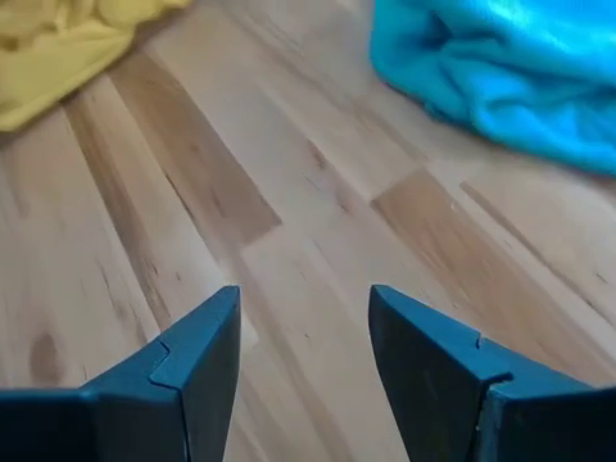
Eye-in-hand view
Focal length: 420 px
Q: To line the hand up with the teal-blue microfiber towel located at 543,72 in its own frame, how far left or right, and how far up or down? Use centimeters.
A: 13.3 centimeters right, 5.8 centimeters up
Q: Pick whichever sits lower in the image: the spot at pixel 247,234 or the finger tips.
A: the finger tips
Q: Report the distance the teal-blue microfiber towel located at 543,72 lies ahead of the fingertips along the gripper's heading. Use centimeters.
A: 13.8 centimeters
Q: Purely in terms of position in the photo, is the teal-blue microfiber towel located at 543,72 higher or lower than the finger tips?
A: higher
